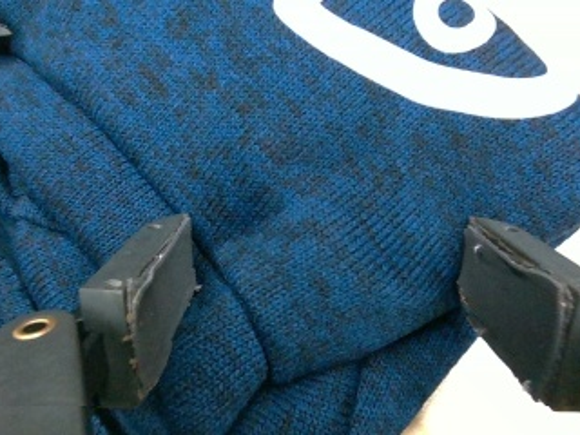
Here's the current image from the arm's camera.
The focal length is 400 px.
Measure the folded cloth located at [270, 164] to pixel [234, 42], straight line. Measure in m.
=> roughly 0.045 m
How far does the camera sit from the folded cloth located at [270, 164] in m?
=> Roughly 0.115 m.
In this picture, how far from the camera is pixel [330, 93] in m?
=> It's 0.120 m away.
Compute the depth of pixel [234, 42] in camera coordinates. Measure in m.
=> That's 0.128 m.
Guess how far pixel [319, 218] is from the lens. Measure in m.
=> Maybe 0.107 m.
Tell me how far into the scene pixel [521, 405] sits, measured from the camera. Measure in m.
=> I'd estimate 0.106 m.
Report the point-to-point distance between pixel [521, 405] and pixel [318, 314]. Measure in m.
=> Around 0.062 m.
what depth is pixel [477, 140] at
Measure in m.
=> It's roughly 0.116 m from the lens.
